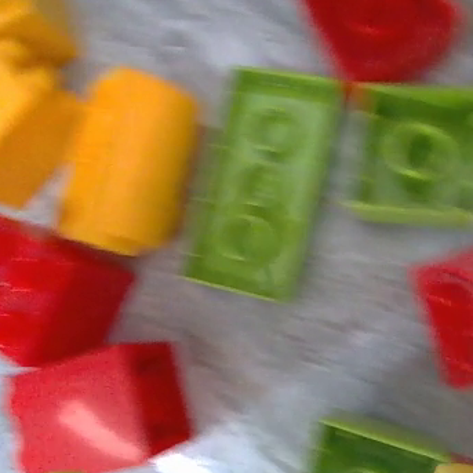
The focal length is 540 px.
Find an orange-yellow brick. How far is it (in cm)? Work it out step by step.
Pixel: (124, 192)
Edges: (113, 250), (149, 74)
Span in the image = √((149 - 113)² + (250 - 74)²) = 180 px
Physical span ≈ 4.8 cm
Distance from the camera = focal length × physical span / span in the image = 540 × 4.8 / 180 = 14.4 cm
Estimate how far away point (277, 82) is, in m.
0.15
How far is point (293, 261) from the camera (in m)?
0.15
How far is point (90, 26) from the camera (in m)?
0.19
